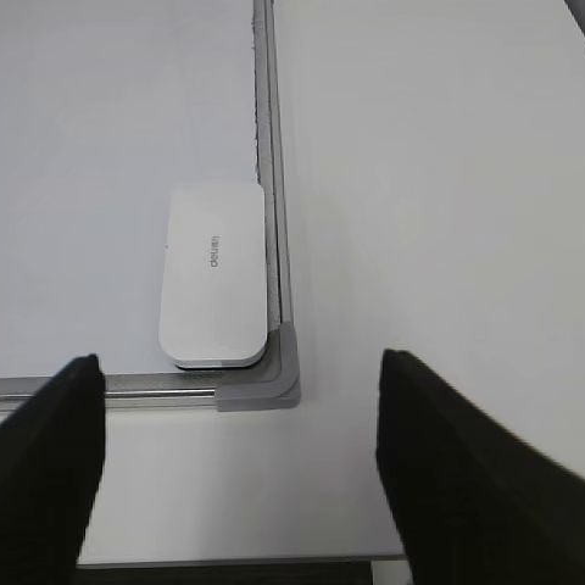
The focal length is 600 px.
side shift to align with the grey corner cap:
Right 1.9 cm
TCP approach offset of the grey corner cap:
17.1 cm
